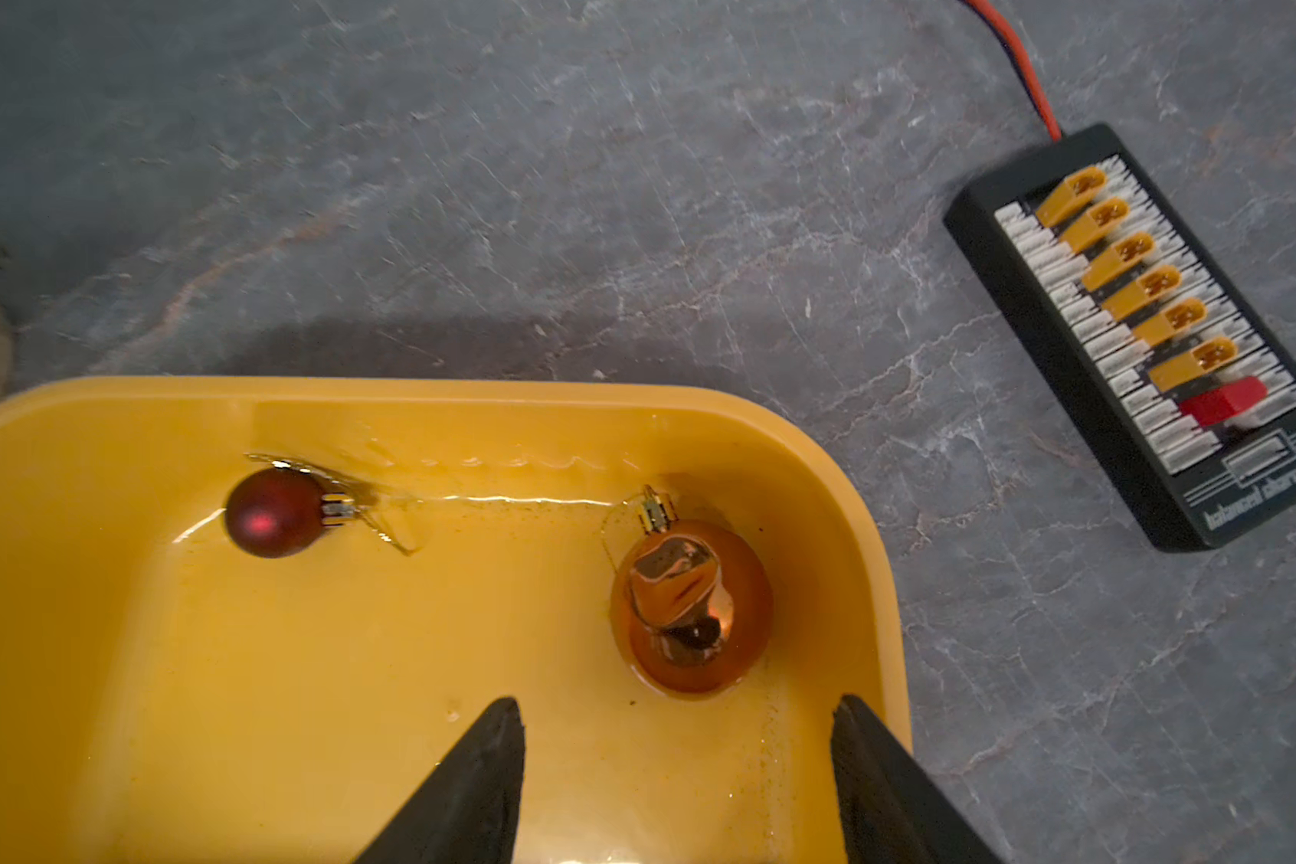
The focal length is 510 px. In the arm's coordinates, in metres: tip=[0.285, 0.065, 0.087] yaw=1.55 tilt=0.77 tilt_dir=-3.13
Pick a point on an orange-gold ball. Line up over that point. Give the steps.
Orange-gold ball: pixel (690, 609)
Where the gripper would land: (705, 693)
Gap right in the picture ~ -0.004 m
Gap up in the picture ~ 0.023 m
Picture right, in the arm's axes = (cos(yaw), sin(yaw)) = (cos(1.55), sin(1.55)) = (0.021, 1.000)
Picture up, in the arm's axes = (-sin(yaw), cos(yaw)) = (-1.000, 0.021)
Move = gap right * picture right + gap up * picture up = -0.004 * (0.021, 1.000) + 0.023 * (-1.000, 0.021) = (-0.023, -0.004) m
Target = tip + move = (0.285, 0.065) + (-0.023, -0.004) = (0.262, 0.061) m
Length of the move = sqrt((-0.023)**2 + (-0.004)**2) = 0.023 m
Already lined up (within 0.02 m)? 0.023 >= 0.02, so no
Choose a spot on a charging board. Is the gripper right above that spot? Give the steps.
Charging board: pixel (1151, 333)
Where the gripper would land: (705, 693)
Gap right in the picture ~ 0.156 m
Gap up in the picture ~ 0.110 m
Picture right, in the arm's axes = (cos(yaw), sin(yaw)) = (cos(1.55), sin(1.55)) = (0.021, 1.000)
Picture up, in the arm's axes = (-sin(yaw), cos(yaw)) = (-1.000, 0.021)
Move = gap right * picture right + gap up * picture up = 0.156 * (0.021, 1.000) + 0.110 * (-1.000, 0.021) = (-0.107, 0.158) m
Target = tip + move = (0.285, 0.065) + (-0.107, 0.158) = (0.178, 0.223) m
Length of the move = sqrt((-0.107)**2 + 0.158**2) = 0.191 m
Lined up (within 0.02 m)? 0.191 >= 0.02, so no
